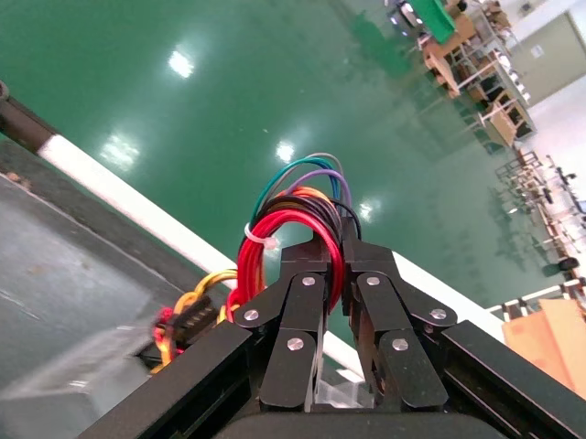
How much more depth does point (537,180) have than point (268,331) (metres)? 3.66 m behind.
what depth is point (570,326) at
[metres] Somewhere near 1.08 m.
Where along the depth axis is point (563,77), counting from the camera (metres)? 3.99 m from the camera.
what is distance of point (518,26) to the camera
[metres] Close to 4.02 m.
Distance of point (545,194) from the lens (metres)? 3.67 m.
